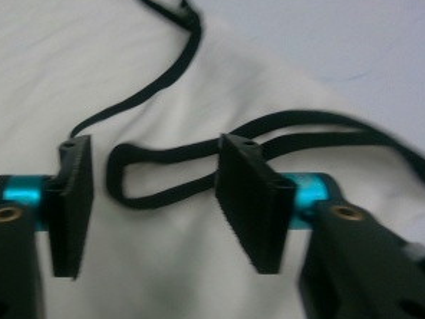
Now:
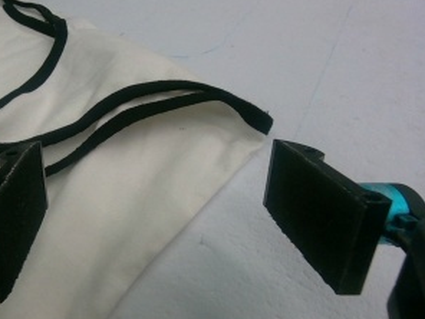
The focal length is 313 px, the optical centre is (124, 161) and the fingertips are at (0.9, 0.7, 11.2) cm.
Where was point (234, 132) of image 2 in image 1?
[396, 186]
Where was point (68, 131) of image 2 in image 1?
[215, 146]
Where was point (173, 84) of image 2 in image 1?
[334, 117]
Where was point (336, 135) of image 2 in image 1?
out of view
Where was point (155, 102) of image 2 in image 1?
[313, 134]
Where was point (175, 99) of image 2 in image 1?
[336, 135]
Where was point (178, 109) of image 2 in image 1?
[339, 147]
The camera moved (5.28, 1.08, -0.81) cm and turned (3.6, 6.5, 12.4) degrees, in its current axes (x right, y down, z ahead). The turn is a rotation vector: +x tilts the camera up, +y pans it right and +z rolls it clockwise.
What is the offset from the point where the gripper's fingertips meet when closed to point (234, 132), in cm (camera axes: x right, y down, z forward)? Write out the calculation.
Match in image 1: (396, 186)
Lens distortion: small
Without the rotation = (396, 186) rotated by (-3.6, -6.5, -12.4) degrees = (341, 152)
Parallax in x = 341 - 234 = 107 px
Pixels from centre = 341 - 124 = 217 px
Depth = (focal length * move right - pixels from centre * move ahead) / parallax = (313 * 5.28 - 217 * (-0.81)) / 107 = (1652.64 - (-175.77)) / 107 = 1828.41 / 107 = 17.1 cm
Right of the camera = (x - centre x) * depth / focal length = (234 - 124) * 17.1 / 313 = 6.0 cm
Down from the camera = (y - centre y) * depth / focal length = (132 - 161) * 17.1 / 313 = -1.6 cm
Offset = (right, down, depth) - fingertips = (6.0, -1.6, 17.1) - (0.9, 0.7, 11.2) = (5.1, -2.3, 5.9) cm
Is that point where the fingertips would close? no
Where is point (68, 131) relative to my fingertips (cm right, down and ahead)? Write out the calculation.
Match in image 1: (215, 146)
Lens distortion: small
Without the rotation = (215, 146) rotated by (-3.6, -6.5, -12.4) degrees = (175, 151)
Parallax in x = 175 - 68 = 107 px
Pixels from centre = 175 - 124 = 51 px
Depth = (focal length * move right - pixels from centre * move ahead) / parallax = (313 * 5.28 - 51 * (-0.81)) / 107 = (1652.64 - (-41.31)) / 107 = 1693.95 / 107 = 15.8 cm
Right of the camera = (x - centre x) * depth / focal length = (68 - 124) * 15.8 / 313 = -2.8 cm
Down from the camera = (y - centre y) * depth / focal length = (131 - 161) * 15.8 / 313 = -1.5 cm
Offset = (right, down, depth) - fingertips = (-2.8, -1.5, 15.8) - (0.9, 0.7, 11.2) = (-3.7, -2.2, 4.6) cm
Is that point where the fingertips would close? no
